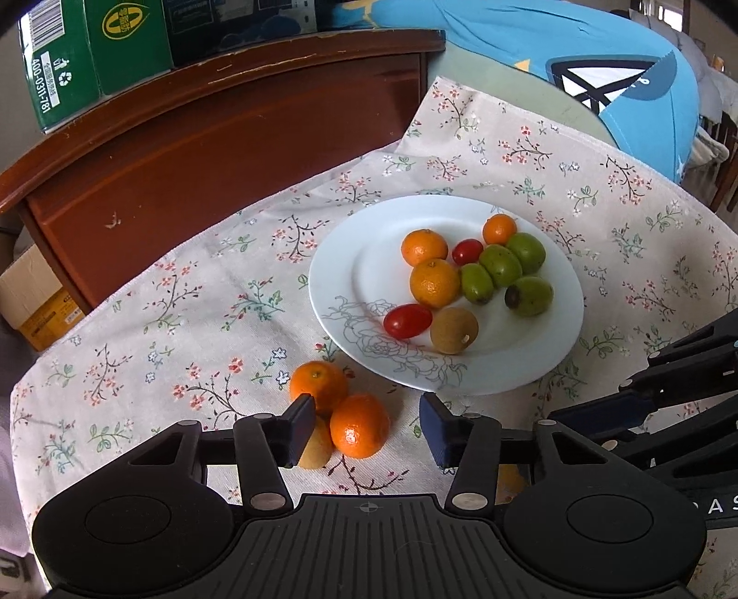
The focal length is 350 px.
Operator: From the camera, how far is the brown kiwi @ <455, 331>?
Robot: Approx. 19.4 centimeters.
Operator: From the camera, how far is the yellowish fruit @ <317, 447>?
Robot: Approx. 15.9 centimeters.
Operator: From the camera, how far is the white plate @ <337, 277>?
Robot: Approx. 24.7 centimeters.
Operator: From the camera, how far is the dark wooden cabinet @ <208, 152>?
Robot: Approx. 25.0 centimeters.
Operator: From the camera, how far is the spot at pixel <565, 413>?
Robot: Approx. 14.5 centimeters.
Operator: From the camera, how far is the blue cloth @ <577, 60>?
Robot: Approx. 21.5 centimeters.
